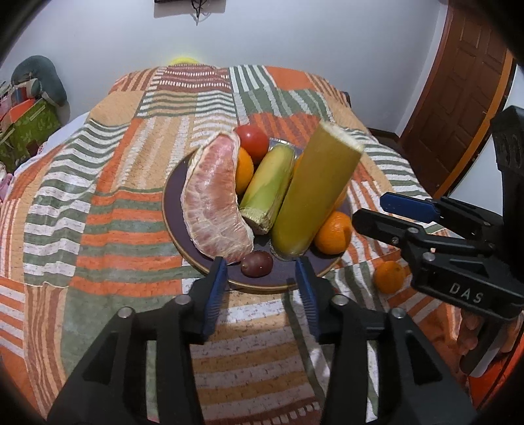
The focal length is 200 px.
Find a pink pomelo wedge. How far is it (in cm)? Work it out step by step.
Position in the image: (213, 203)
Edge pixels: (181, 204), (236, 196)
Apparent size = sqrt((236 - 181)**2 + (204 - 196)**2) = 56 px
True size ~ 4.3 cm
Distance = focal length * true size / apparent size = 200 * 4.3 / 56 = 15.4 cm
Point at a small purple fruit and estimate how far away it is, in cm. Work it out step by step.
Position in the image: (257, 263)
Edge pixels: (257, 250), (257, 278)
Apparent size = 278 - 250 = 28 px
True size ~ 2.1 cm
Distance = focal length * true size / apparent size = 200 * 2.1 / 28 = 15.0 cm
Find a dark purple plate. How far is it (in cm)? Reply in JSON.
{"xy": [171, 206], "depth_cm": 16.9}
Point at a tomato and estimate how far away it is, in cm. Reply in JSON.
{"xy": [253, 141], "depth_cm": 20.9}
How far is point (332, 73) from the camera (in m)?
1.170
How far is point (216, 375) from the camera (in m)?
0.100
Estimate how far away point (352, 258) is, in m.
0.181
